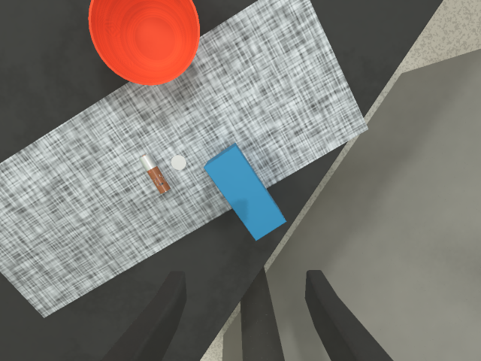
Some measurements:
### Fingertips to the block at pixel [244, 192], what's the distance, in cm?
20

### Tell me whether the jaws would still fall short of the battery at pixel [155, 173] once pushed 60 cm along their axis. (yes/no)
no

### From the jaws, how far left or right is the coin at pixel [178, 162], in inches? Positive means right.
-4

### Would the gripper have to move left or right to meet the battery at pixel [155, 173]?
left

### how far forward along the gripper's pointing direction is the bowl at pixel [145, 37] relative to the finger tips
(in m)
0.27

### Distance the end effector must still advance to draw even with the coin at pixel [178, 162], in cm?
27

